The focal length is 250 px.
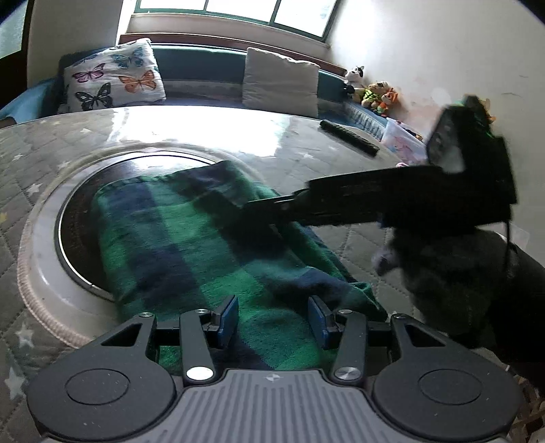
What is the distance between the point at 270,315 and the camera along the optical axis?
0.151 metres

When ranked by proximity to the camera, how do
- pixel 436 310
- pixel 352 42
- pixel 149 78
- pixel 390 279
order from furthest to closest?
1. pixel 352 42
2. pixel 149 78
3. pixel 390 279
4. pixel 436 310

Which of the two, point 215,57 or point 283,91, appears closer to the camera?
point 215,57

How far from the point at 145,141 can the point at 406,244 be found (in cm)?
38.2

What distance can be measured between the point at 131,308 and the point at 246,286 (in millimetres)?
79

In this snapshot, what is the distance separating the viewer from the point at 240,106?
1566 mm

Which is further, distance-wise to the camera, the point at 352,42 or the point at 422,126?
the point at 352,42

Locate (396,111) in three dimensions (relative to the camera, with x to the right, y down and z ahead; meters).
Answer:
(0.966, -1.016, 1.663)

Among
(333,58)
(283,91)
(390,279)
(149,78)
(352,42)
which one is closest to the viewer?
(390,279)

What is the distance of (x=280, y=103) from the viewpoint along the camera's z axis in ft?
5.411

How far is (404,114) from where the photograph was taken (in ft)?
5.284

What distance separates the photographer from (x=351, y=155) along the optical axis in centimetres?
51.6

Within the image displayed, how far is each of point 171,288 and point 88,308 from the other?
8.5 centimetres

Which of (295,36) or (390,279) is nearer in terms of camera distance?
(390,279)

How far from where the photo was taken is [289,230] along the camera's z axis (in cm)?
22.1

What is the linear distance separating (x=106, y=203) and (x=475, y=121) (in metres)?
0.286

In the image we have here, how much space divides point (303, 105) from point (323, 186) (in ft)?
6.093

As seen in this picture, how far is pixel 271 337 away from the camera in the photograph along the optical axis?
0.142 meters

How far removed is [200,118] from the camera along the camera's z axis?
0.445m

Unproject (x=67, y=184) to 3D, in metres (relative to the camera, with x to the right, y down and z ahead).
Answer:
(-0.263, -0.070, 0.236)

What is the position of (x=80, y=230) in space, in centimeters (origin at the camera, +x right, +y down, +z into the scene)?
(-19.9, -1.0, 20.3)

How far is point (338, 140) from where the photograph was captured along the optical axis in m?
0.562

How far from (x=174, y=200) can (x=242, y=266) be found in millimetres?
91
